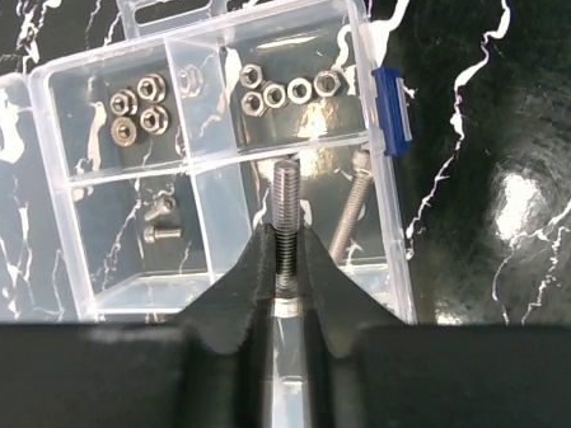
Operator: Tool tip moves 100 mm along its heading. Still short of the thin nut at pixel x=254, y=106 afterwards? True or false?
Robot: False
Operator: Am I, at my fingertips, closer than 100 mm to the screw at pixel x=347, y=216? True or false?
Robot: True
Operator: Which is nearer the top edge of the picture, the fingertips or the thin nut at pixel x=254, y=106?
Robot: The thin nut at pixel x=254, y=106
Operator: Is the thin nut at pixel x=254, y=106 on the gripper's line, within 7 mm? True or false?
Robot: False
